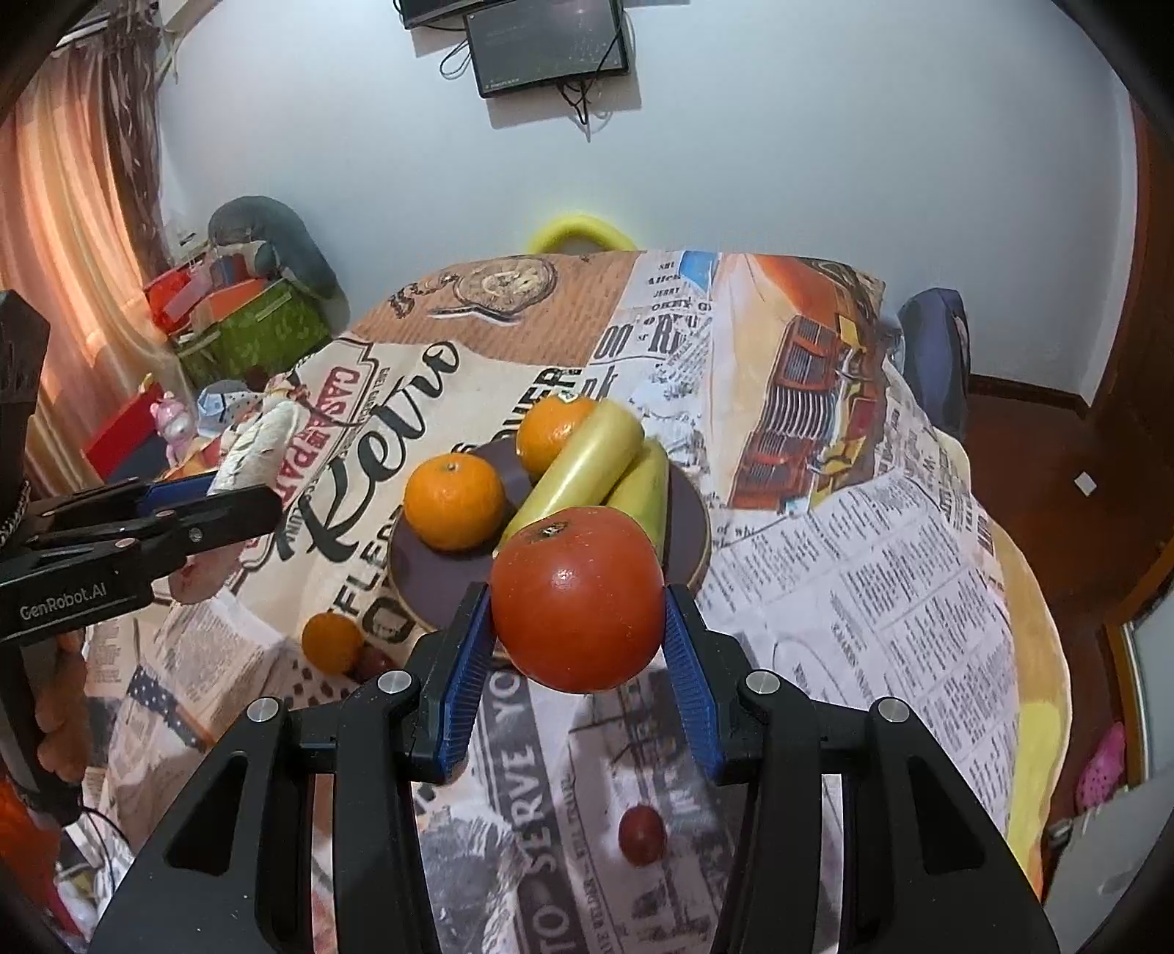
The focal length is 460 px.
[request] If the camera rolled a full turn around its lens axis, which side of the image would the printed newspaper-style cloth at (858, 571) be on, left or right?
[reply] Right
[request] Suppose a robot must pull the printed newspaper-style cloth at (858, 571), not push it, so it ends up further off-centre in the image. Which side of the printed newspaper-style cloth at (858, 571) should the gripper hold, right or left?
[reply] Right
